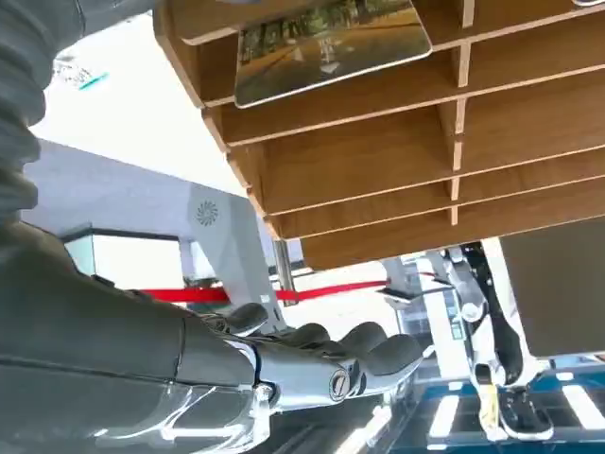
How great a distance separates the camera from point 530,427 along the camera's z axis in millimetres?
1842

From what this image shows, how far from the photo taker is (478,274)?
1.873 metres

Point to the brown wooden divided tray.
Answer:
(481,141)

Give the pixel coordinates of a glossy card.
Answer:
[331,42]

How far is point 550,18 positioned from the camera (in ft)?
0.460

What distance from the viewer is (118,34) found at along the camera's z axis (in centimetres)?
19.0

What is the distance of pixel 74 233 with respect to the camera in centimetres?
336.3

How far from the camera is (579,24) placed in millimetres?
165

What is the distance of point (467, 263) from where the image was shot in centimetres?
184.2

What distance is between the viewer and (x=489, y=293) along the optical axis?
1852 mm
